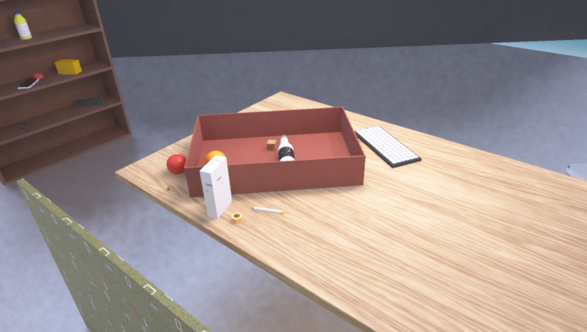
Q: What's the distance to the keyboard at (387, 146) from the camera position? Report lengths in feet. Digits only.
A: 5.2
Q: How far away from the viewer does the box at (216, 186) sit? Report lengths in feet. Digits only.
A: 4.0
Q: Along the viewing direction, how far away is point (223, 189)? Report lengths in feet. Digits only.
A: 4.2
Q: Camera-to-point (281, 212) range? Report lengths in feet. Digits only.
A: 4.2
